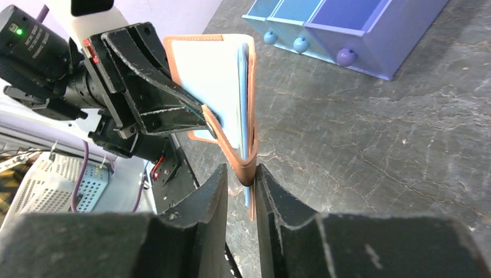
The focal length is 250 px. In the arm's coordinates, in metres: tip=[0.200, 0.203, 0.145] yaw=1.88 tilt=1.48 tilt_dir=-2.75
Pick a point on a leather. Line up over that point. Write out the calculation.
Leather: pixel (242, 166)
Where the gripper would land: (344, 213)
Error right in the image ≈ 0.014 m (measured in the arm's xy plane; from this camera angle, the point appears left of the landing spot)
Error up in the image ≈ -0.009 m (measured in the arm's xy plane; from this camera angle, the point appears above the landing spot)
Image right, in the arm's axes = (cos(yaw), sin(yaw)) = (cos(1.88), sin(1.88)) = (-0.304, 0.953)
Image up, in the arm's axes = (-sin(yaw), cos(yaw)) = (-0.953, -0.304)
Move = error right × image right + error up × image up = 0.014 × (-0.304, 0.953) + (-0.009) × (-0.953, -0.304) = (0.004, 0.016) m
New position = tip + move = (0.200, 0.203) + (0.004, 0.016) = (0.204, 0.219) m
Distance to move = √(0.004² + 0.016²) = 0.016 m
Lined up before the move (within 0.02 m)? 0.016 < 0.02, so yes
